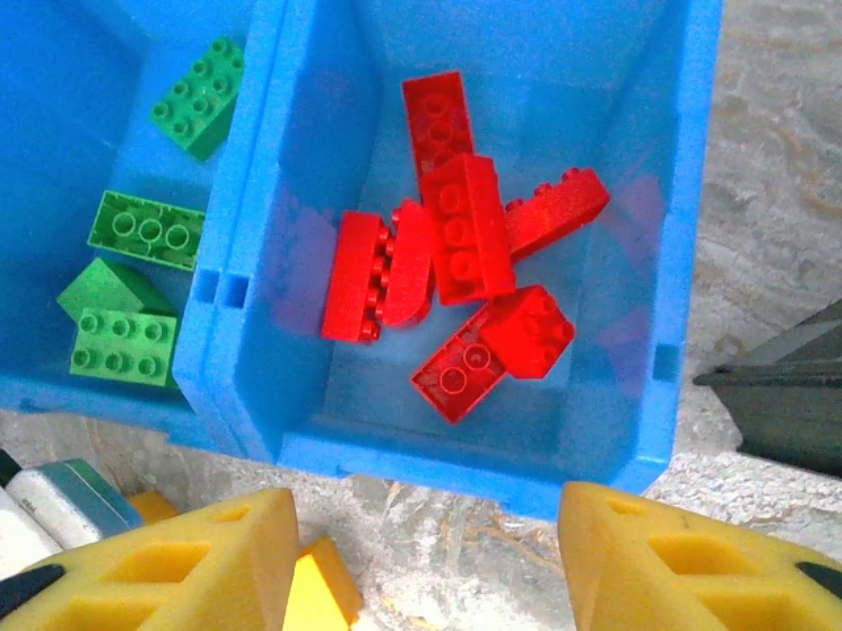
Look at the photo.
in this photo, which way does the green bricks at pixel (146, 230) have to slide to end up at the red bricks at pixel (461, 243): right or left?
A. right
B. left
-> A
Would the gripper's fingertips stop short of the red bricks at pixel (461, 243) on a forward move of 20 centimetres?
A. Yes
B. No
-> B
Would the fingertips go beyond being level with the green bricks at pixel (146, 230) if the gripper moved 41 centimetres the way it points?
A. No
B. Yes
-> B
